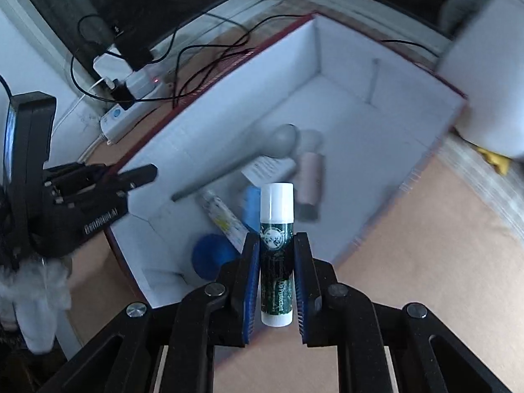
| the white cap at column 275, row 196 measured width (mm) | 15 |
